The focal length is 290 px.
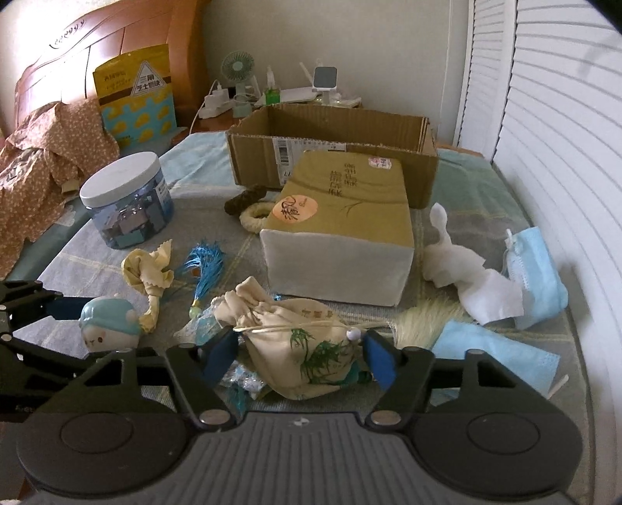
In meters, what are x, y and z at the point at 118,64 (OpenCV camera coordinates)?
(-0.537, -0.591, 0.554)

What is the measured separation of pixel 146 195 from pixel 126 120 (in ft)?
2.23

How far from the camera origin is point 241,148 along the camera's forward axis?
290 millimetres

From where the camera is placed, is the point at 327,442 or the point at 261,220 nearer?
the point at 327,442

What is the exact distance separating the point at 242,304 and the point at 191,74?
911mm

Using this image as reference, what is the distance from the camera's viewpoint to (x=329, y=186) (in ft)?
0.68

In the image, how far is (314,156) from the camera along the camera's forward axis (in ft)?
0.82

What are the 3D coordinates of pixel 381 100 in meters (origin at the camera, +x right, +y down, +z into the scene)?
(0.265, -0.562, 0.833)

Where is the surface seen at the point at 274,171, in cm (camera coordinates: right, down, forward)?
(-3.0, -10.5, 30.1)

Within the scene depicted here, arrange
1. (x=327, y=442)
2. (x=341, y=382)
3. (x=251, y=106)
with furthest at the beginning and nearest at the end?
(x=251, y=106) → (x=341, y=382) → (x=327, y=442)

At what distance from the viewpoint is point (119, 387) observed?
0.06 meters

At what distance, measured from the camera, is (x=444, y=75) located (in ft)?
2.29

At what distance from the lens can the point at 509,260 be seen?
194mm

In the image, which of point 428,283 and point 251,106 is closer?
point 428,283

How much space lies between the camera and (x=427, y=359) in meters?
0.08

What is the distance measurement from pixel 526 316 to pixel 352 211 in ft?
0.49

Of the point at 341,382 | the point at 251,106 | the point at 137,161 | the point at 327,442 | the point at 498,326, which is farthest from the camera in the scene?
the point at 251,106

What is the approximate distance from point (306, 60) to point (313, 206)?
0.89 meters

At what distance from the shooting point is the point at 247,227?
10.40 inches

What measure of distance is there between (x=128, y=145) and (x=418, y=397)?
0.97 meters

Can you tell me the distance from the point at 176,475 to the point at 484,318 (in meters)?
0.19

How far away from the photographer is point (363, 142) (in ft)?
1.22

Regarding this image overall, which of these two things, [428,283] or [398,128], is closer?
[428,283]
